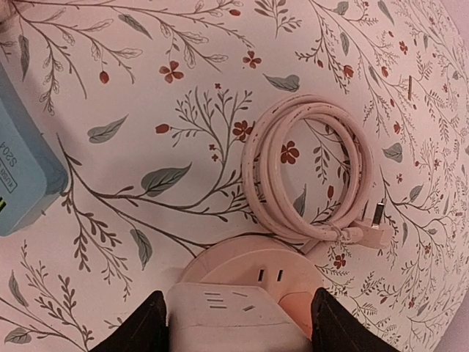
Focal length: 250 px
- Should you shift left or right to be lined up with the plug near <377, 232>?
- right
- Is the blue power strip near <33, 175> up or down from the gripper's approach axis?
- up
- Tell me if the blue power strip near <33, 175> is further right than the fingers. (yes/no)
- no
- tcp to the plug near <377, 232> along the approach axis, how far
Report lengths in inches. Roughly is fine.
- 3 in
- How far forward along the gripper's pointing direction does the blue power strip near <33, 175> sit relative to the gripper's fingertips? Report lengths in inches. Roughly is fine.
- 1 in
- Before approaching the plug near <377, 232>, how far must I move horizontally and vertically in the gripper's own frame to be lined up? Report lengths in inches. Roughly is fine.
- right by 4 in and down by 1 in
